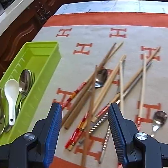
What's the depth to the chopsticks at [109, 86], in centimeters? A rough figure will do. 31
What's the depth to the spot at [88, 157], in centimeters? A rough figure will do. 24
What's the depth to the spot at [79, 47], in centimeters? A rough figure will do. 41
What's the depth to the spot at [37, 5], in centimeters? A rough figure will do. 65
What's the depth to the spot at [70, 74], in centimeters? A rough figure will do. 36
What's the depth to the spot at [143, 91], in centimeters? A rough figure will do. 29
